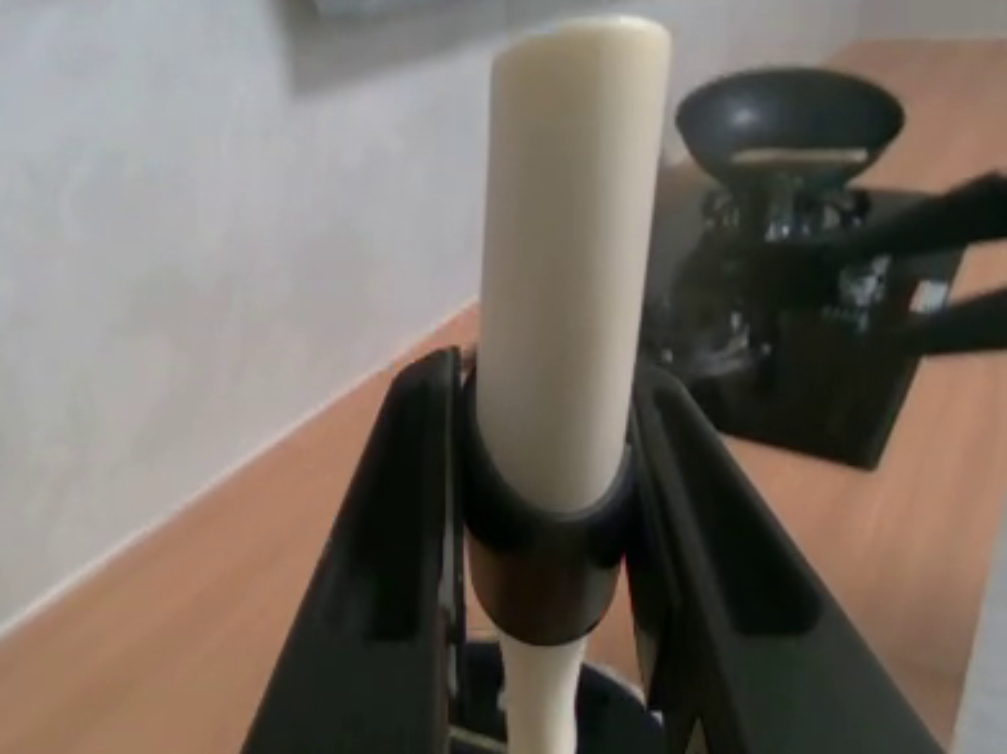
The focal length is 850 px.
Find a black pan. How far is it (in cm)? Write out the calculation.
Pixel: (766, 114)
Opposite edges: (678, 128), (902, 128)
Span in pixels = 902 - 678 = 224 px
Real span: about 26.3 cm
Distance from the camera = focal length * real span / span in pixels = 850 * 26.3 / 224 = 99.8 cm
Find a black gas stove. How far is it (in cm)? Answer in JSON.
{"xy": [799, 387], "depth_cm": 78.0}
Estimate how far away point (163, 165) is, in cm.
59.5
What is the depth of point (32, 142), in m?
0.512
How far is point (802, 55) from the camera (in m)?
1.680
